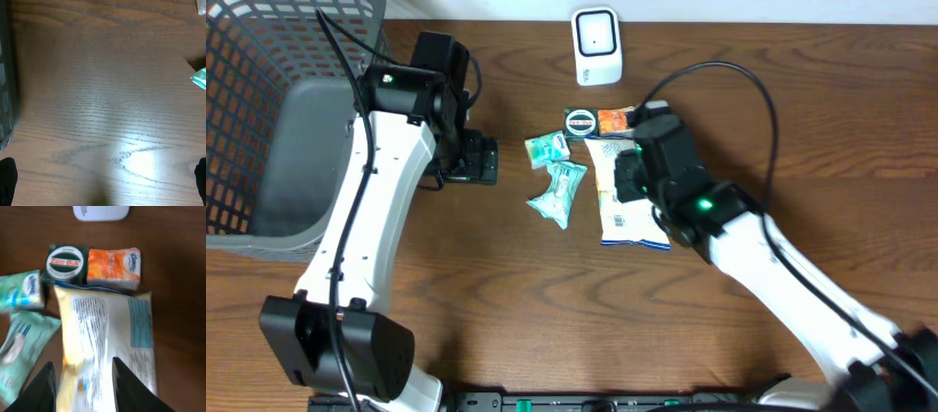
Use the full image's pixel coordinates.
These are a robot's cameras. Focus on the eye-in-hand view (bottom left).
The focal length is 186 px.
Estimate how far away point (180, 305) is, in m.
0.258
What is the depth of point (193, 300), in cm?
25.7
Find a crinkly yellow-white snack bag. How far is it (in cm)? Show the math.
Position in the image: (106, 332)
Edges: (63, 348), (153, 346)
Size in the image = √((153 − 63)² + (348 − 346)²) = 90 px
True size ≈ 10.6 cm
Depth = focal length × true size / size in the image = 186 × 10.6 / 90 = 21.9 cm
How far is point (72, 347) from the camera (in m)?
0.208
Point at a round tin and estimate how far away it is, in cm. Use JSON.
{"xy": [66, 263], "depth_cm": 27.5}
